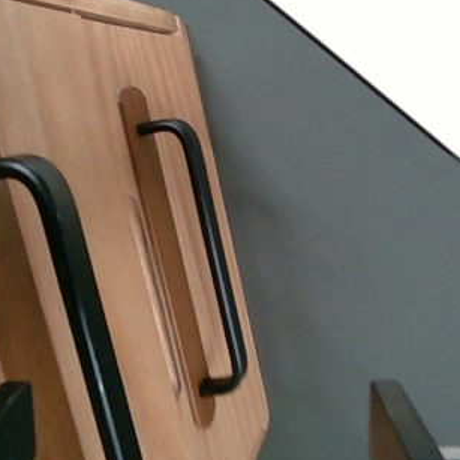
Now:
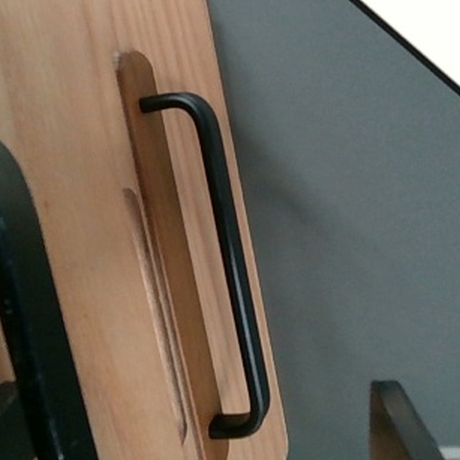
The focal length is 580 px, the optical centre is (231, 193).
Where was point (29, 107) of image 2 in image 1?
[58, 136]
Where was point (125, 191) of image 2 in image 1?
[127, 197]
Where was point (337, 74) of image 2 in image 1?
[299, 97]
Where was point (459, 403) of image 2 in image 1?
[410, 371]
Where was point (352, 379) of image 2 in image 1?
[323, 359]
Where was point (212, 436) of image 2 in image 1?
[201, 395]
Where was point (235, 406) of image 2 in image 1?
[220, 371]
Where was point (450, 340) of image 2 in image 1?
[400, 317]
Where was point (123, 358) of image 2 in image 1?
[130, 325]
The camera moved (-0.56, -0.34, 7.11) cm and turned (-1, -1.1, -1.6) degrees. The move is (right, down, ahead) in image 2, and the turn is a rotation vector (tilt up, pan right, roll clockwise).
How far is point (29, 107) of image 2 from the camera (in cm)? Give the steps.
Same point in image 1: (58, 136)
Lens distortion: small
Corrected for the turn = (58, 136) rotated by (1, 1.1, 1.6) degrees = (72, 121)
Disparity in x = 72 - 29 = 43 px
Pixels from centre = 72 - 231 = -159 px
Depth = (focal length * move right - pixels from centre * move ahead) / disparity = (580 * (-0.56) - (-159) * 7.11) / 43 = (-324.8 - (-1130.49)) / 43 = 805.69 / 43 = 18.7 cm
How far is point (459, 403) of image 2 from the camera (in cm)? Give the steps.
Same point in image 1: (410, 371)
Lens distortion: small
Corrected for the turn = (410, 371) rotated by (1, 1.1, 1.6) degrees = (416, 366)
Disparity in x = 416 - 459 = -43 px
Pixels from centre = 416 - 231 = 185 px
Depth = (focal length * move right - pixels from centre * move ahead) / disparity = (580 * (-0.56) - 185 * 7.11) / (-43) = (-324.8 - 1315.35) / (-43) = -1640.15 / (-43) = 38.1 cm
